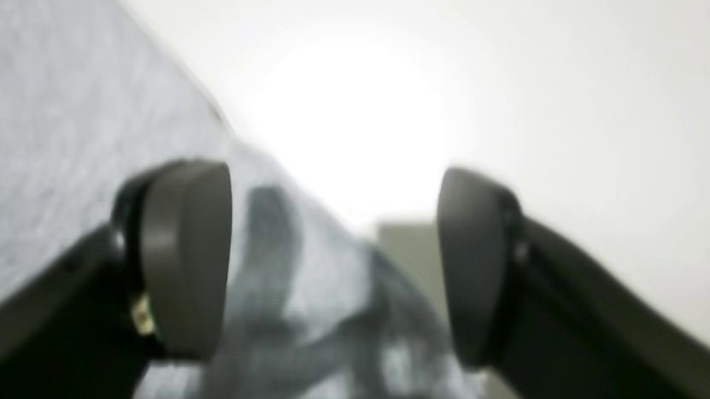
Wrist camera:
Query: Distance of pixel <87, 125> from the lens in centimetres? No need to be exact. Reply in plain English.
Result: About 17 cm.
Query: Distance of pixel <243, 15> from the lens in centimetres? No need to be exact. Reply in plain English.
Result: About 17 cm.
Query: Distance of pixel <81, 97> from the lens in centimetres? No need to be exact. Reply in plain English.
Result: About 17 cm.
